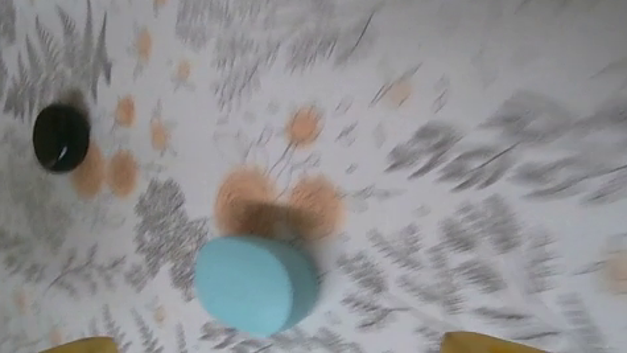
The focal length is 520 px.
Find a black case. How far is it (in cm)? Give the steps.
Pixel: (61, 136)
Edge pixels: (57, 174), (63, 104)
Apparent span = √((63 − 57)² + (174 − 104)²) = 70 px
Physical span ≈ 4.7 cm
Distance = focal length × physical span ÷ apparent span = 520 × 4.7 ÷ 70 = 34.9 cm
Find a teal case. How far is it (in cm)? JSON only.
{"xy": [255, 283], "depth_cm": 22.6}
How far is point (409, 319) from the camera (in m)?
0.21
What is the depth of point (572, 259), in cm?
17.1
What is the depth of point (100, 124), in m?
0.34
